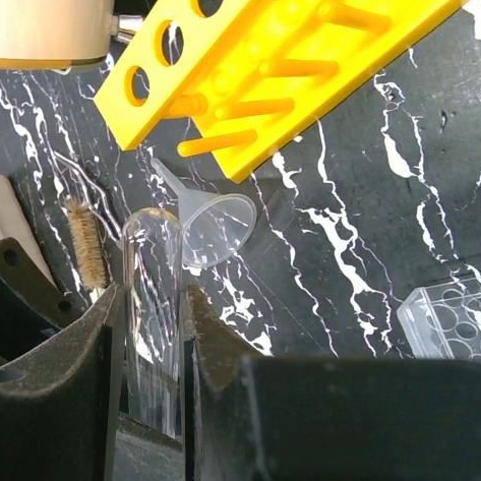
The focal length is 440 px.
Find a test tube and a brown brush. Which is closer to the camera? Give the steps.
Test tube: at (152, 227), depth ≈ 13.5 cm
Brown brush: at (80, 217), depth ≈ 44.3 cm
Depths: 13.5 < 44.3
Closer: test tube
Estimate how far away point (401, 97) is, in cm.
23.6
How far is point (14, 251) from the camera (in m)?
0.189
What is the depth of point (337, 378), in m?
0.033
